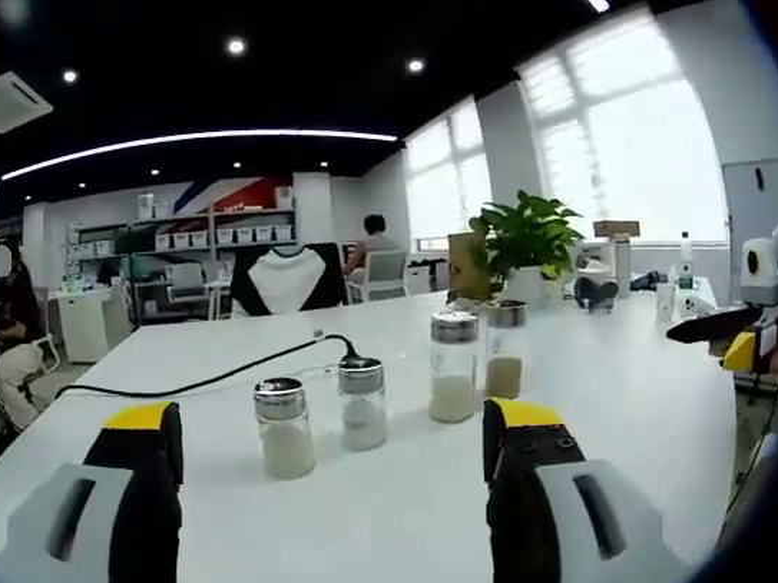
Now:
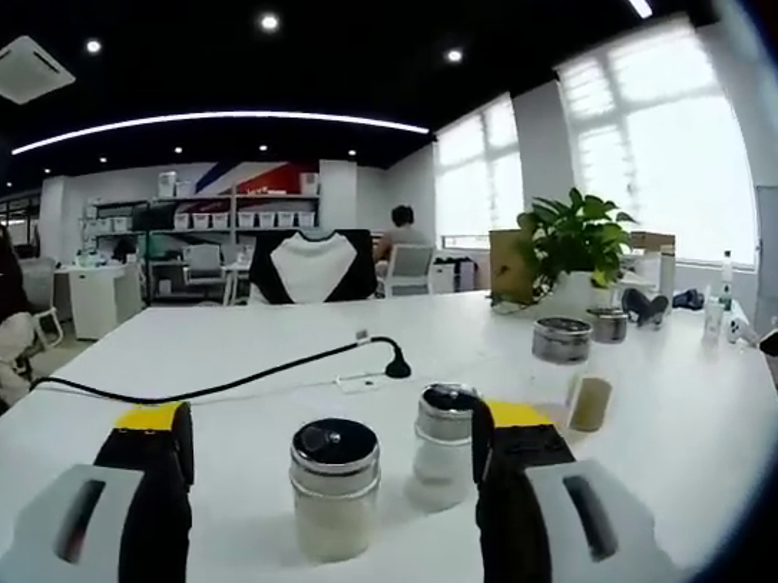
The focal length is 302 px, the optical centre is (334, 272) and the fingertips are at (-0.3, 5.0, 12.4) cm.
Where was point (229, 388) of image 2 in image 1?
[220, 381]
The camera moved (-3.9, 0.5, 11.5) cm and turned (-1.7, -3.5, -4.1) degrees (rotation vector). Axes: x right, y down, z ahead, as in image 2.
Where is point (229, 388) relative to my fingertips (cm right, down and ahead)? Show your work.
Match in image 1: (220, 381)
Lens distortion: large, but it has little effect on this depth
With the camera's turn undone = (220, 381) rotated by (1.7, 3.5, 4.1) degrees = (235, 361)
Disparity in y = 361 − 388 = -27 px
Pixels from centre = 361 − 272 = 89 px
Depth = (focal length × move down − pixels from centre × move ahead) ÷ disparity = (302 × 0.5 − 89 × 11.5) ÷ (-27) = (151 − 1023.5) ÷ (-27) = -872.5 ÷ (-27) = 32.3 cm
Right of the camera ≈ -12.4 cm
Down from the camera ≈ 13.8 cm
From the fingertips = (right, down, depth) − fingertips = (-12.4, 13.8, 32.3) − (-0.3, 5.0, 12.4) = (-12.1, 8.8, 19.9) cm
Would closing now pinch that exact spot? no
